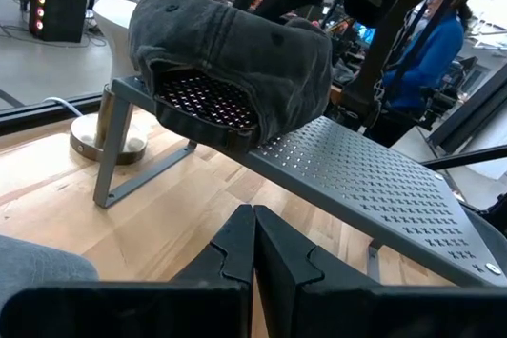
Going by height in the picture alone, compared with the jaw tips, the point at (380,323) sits lower.
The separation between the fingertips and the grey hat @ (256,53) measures 15.4 cm.
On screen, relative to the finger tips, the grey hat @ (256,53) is higher.
